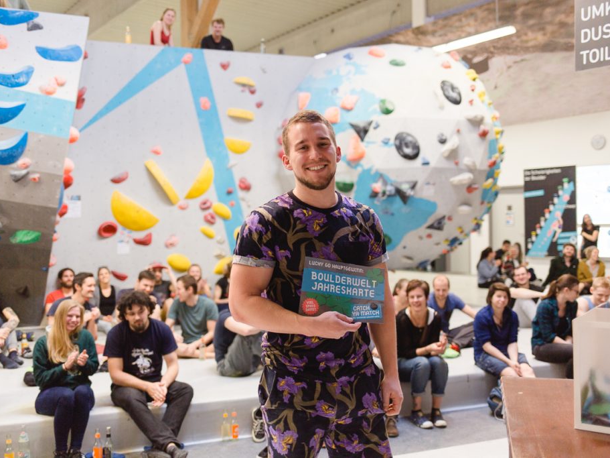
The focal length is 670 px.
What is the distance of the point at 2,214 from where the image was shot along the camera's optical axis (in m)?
5.73

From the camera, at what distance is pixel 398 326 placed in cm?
540

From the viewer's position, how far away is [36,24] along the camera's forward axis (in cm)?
575

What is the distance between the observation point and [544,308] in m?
5.98

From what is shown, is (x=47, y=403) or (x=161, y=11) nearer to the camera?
(x=47, y=403)

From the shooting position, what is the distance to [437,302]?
20.7 ft

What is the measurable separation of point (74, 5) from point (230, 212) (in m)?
9.47

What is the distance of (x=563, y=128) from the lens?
11.5 meters

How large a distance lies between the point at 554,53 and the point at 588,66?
826cm

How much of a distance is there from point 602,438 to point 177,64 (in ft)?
21.9

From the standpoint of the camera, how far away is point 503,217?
13.2m

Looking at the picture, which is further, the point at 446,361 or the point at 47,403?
the point at 446,361

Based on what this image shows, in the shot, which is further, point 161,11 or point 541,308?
point 161,11

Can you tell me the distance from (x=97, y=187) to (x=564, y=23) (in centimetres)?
798

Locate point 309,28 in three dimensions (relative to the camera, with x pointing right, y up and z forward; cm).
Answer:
(9, 452, 1512)

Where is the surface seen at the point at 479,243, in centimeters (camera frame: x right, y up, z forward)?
(359, -29, 1369)

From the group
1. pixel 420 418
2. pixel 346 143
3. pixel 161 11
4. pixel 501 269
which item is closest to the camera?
pixel 420 418

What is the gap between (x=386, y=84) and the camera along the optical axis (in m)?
7.23

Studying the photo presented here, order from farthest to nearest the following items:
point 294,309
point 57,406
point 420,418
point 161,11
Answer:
point 161,11 > point 420,418 > point 57,406 > point 294,309

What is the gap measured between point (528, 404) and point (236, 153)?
20.2ft

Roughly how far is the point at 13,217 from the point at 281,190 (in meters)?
3.34

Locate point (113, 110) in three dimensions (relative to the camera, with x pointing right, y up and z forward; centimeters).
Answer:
(-208, 129, 731)

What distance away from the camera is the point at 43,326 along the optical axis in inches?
265
